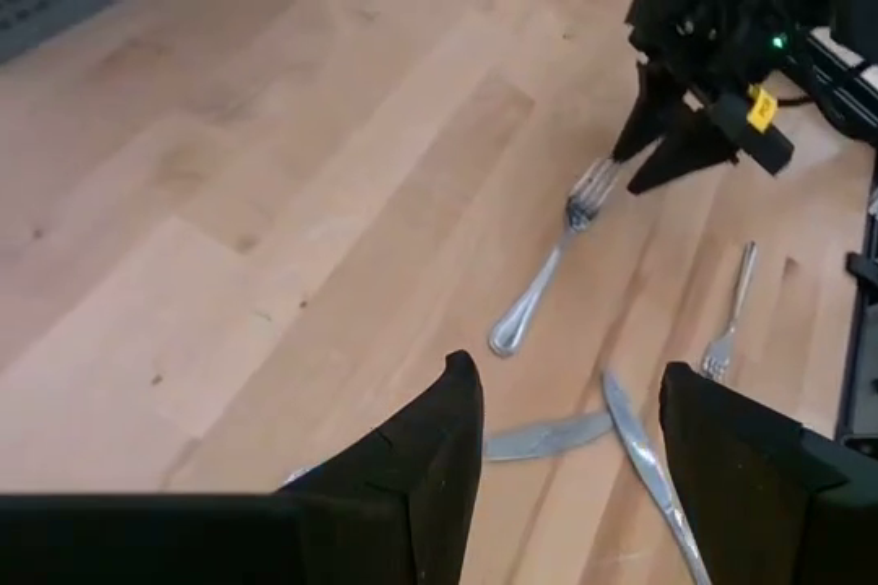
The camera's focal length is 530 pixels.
**Question:** Determine the lateral and vertical displacement of the end effector required to align it with the blade seen at (535, 441) in the tool frame.
**Answer:** 0 mm to the left and 157 mm down

**Question:** Measure how far the fork seen at (719, 350) is from the gripper's fingertips.
**Answer:** around 378 mm

**Question:** How far is the handle seen at (509, 330) laterally from where the fingertips are?
**Answer:** 18 mm to the left

**Question:** How far does the blade seen at (535, 441) lie from the point of view of this shot?
**Answer:** around 356 mm

**Question:** In the direction the fingers point, how far is the handle seen at (509, 330) ahead of the jaws?
**Answer:** around 248 mm

